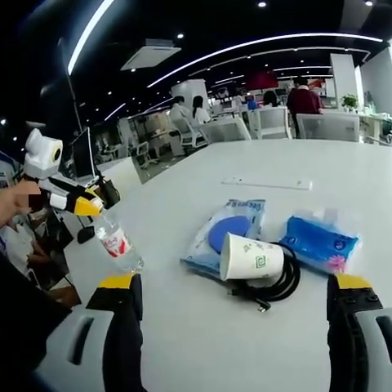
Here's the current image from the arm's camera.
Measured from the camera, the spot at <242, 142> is 1143 millimetres away.
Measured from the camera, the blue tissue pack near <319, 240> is 234 millimetres away.
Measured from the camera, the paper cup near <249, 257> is 224 millimetres away.
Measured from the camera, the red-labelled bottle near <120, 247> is 311 millimetres away.
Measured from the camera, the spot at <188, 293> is 286 millimetres away.
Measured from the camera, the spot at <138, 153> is 4925 millimetres away.
